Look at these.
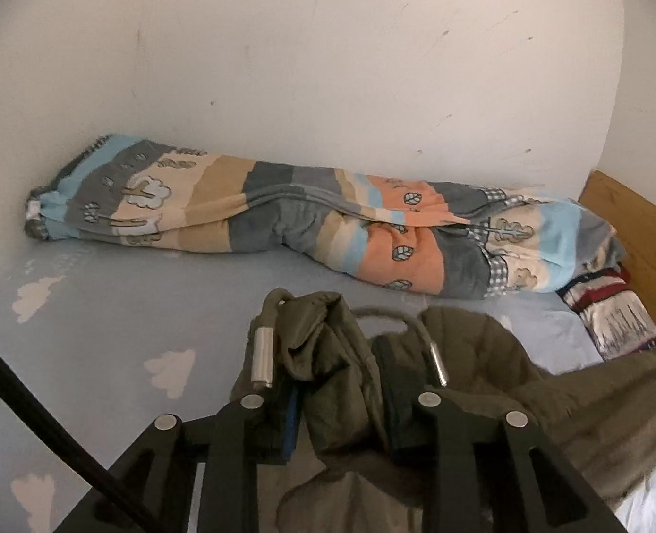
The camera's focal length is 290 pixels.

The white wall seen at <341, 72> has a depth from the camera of seventy-eight centimetres.
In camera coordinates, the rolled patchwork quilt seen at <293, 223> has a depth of fifty-seven centimetres.
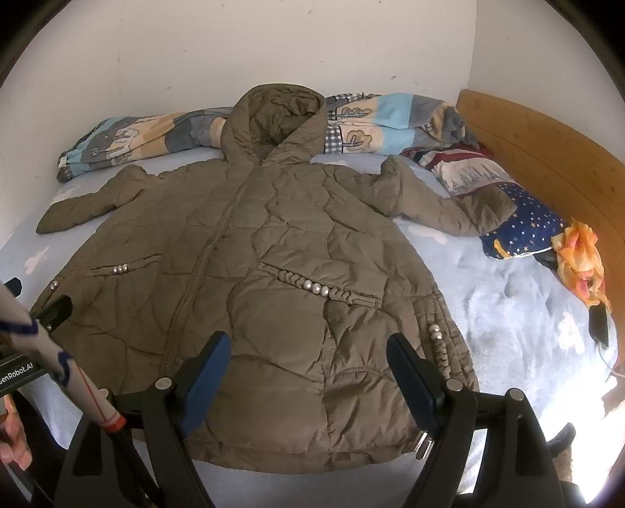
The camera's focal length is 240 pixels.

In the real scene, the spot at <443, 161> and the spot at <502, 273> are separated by fifty centimetres, point to point.
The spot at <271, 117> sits fifty-seven centimetres from the camera.
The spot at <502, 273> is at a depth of thirty-five centimetres.
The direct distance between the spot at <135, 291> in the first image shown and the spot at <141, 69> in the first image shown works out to eighty-nine centimetres.
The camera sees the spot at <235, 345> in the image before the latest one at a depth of forty centimetres.
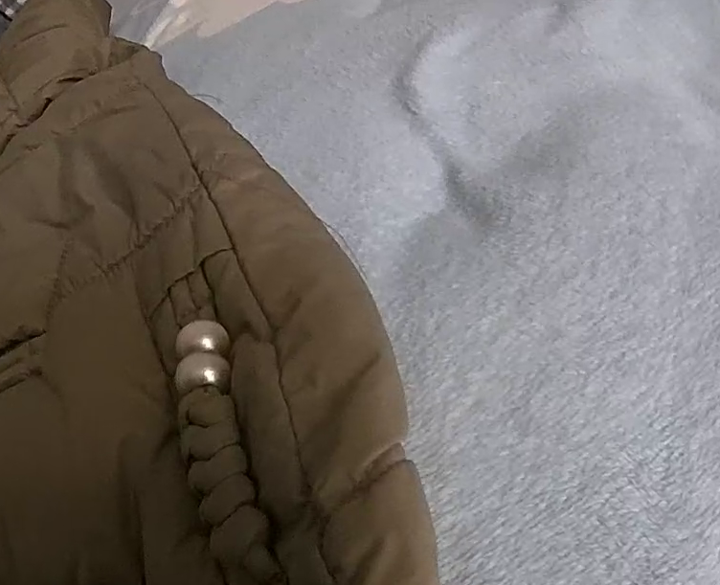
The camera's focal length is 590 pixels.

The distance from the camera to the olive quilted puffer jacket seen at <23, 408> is fourteen centimetres.
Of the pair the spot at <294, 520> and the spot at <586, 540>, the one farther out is the spot at <586, 540>.
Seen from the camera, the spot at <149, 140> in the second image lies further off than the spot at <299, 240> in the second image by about thirty-two centimetres.
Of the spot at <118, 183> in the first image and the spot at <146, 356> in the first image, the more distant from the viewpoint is the spot at <118, 183> in the first image.
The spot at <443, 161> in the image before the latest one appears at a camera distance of sixty-seven centimetres.
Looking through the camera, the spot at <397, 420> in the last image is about nine centimetres away.
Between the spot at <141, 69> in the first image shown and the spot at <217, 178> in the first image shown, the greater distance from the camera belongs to the spot at <141, 69> in the first image shown.
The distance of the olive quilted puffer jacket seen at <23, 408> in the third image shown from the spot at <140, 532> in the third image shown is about six centimetres.
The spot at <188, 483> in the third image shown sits eleven centimetres from the camera.
